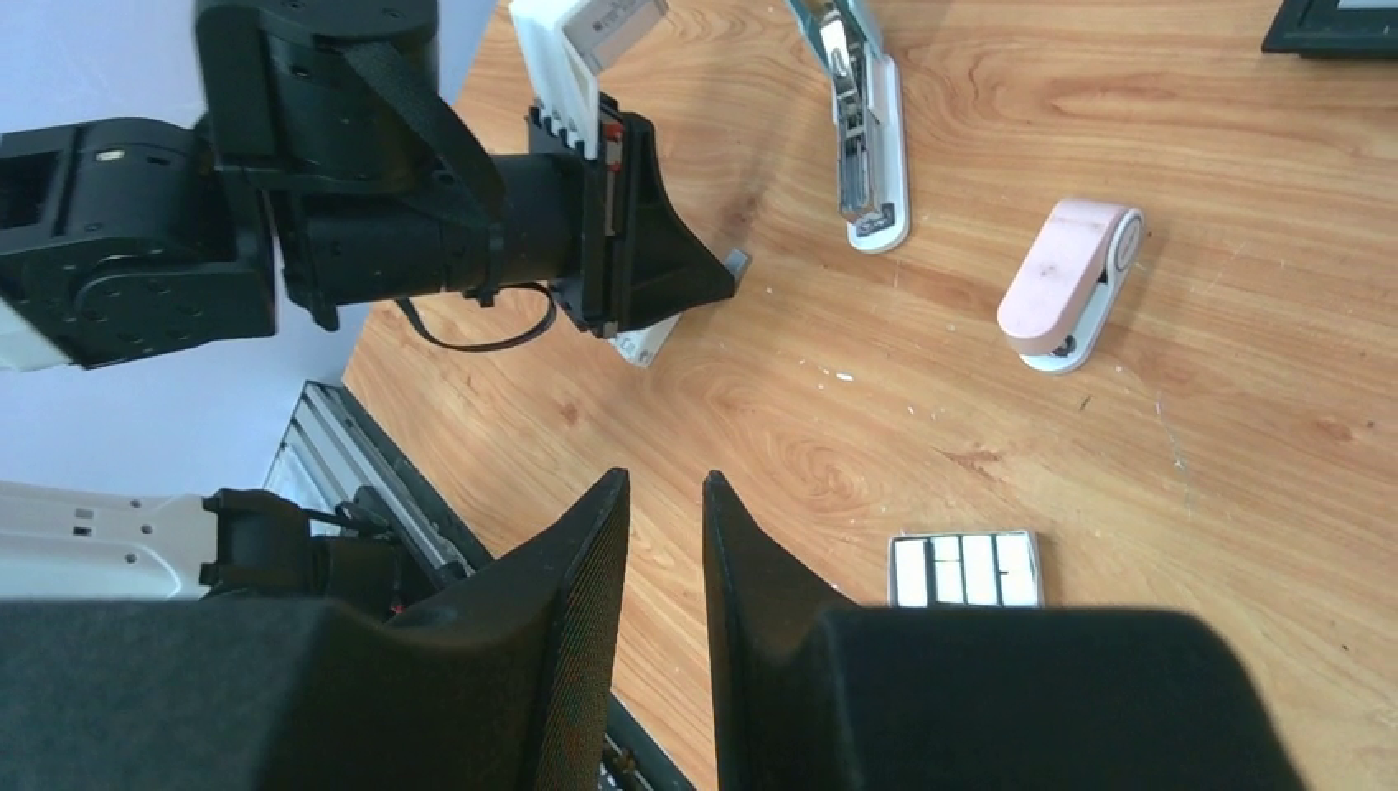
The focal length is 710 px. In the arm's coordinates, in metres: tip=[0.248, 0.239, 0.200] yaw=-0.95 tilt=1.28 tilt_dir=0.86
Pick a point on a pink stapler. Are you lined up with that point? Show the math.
Pink stapler: pixel (1055, 305)
Going straight down, the gripper lands at: (961, 555)
Gap right in the image ≈ 0.055 m
Gap up in the image ≈ 0.079 m
Image right, in the arm's axes = (cos(yaw), sin(yaw)) = (cos(-0.95), sin(-0.95)) = (0.582, -0.813)
Image up, in the arm's axes = (-sin(yaw), cos(yaw)) = (0.813, 0.582)
Move = gap right · image right + gap up · image up = 0.055 · (0.582, -0.813) + 0.079 · (0.813, 0.582) = (0.096, 0.001) m
New position = tip + move = (0.248, 0.239) + (0.096, 0.001) = (0.344, 0.240) m
Distance to move = √(0.096² + 0.001²) = 0.096 m
Lined up (within 0.02 m)? 0.096 ≥ 0.02, so no
